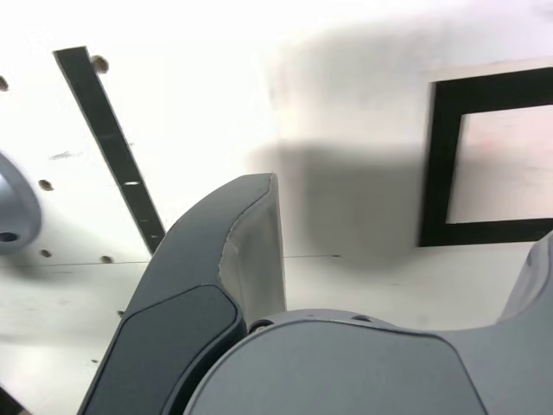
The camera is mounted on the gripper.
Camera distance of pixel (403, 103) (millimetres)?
Its depth is about 171 millimetres.

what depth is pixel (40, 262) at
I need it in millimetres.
The depth is 273 millimetres.

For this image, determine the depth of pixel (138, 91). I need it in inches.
It's roughly 7.2 inches from the lens.

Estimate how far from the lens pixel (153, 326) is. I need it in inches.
Roughly 2.7 inches.

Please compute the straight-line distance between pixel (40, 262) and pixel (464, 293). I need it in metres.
Estimated: 0.330 metres.

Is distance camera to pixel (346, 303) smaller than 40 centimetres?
yes

